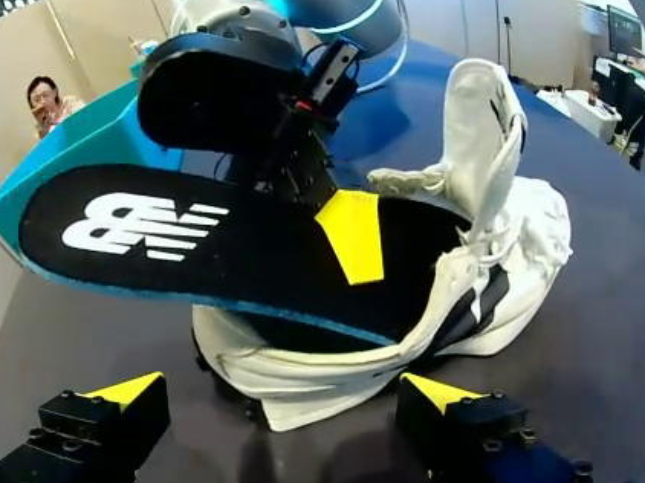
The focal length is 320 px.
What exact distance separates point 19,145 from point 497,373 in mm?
2658

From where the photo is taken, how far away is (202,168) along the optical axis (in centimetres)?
44.6

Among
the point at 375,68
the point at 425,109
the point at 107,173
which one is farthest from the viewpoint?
the point at 375,68

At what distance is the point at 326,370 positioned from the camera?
140mm

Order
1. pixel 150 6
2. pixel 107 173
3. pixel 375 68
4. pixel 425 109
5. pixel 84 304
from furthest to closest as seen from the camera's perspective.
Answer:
pixel 150 6, pixel 375 68, pixel 425 109, pixel 84 304, pixel 107 173

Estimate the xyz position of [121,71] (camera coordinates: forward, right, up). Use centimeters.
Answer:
(193.3, -153.2, 139.0)

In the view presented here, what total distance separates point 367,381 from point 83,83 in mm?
3011

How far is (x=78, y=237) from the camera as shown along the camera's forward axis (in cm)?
8.2

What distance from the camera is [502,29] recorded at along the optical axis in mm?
1720

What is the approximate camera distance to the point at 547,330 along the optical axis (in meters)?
0.195

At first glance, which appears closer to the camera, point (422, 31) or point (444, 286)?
point (444, 286)

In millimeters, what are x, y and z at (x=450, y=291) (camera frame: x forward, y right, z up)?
(145, 61, -23)

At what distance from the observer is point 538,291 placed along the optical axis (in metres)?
0.180

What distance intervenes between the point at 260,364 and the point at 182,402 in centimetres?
12.0

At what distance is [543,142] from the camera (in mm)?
354

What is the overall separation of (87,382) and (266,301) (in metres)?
0.258

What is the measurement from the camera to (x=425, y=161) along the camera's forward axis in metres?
0.359

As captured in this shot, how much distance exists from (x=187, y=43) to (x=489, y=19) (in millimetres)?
2518

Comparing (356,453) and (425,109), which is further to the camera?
(425,109)

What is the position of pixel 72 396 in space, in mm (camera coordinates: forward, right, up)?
(63, -70, -44)

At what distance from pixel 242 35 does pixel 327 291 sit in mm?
164

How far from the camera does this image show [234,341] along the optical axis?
141 millimetres

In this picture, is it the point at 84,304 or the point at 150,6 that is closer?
the point at 84,304
